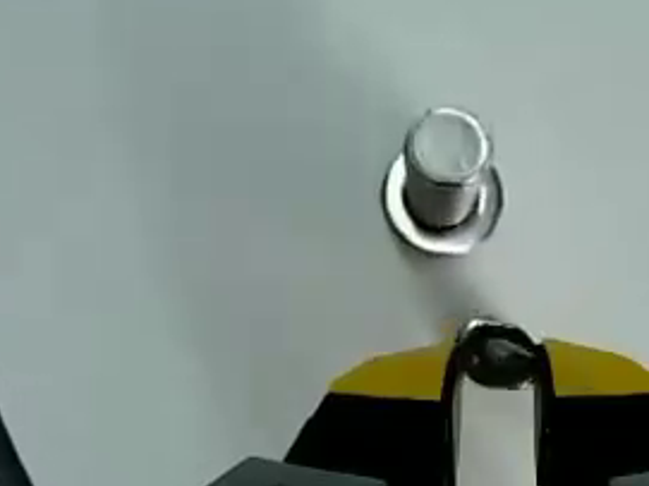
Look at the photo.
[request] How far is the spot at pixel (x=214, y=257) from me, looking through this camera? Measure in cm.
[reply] 17.5 centimeters
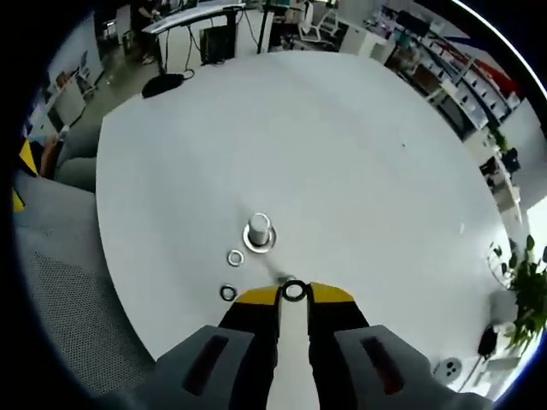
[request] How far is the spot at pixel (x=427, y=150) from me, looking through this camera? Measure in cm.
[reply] 36.3 centimeters
